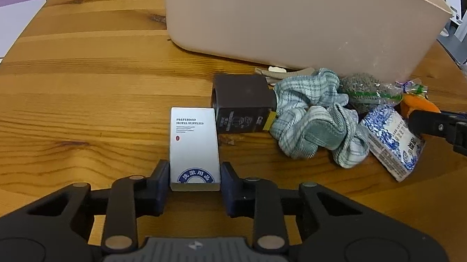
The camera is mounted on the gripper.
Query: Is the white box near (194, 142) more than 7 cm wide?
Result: No
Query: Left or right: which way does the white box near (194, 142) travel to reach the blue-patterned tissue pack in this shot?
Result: Right
